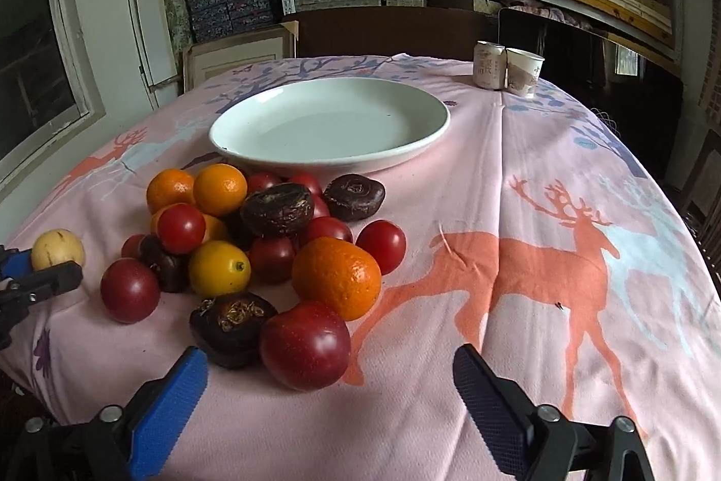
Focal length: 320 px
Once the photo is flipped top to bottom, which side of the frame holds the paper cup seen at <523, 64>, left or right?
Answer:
right
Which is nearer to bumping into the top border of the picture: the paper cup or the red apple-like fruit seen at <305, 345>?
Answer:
the paper cup
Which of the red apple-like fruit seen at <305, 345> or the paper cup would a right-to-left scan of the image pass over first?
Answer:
the paper cup
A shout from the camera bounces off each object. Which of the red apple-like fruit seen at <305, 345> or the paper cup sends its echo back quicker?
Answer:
the red apple-like fruit
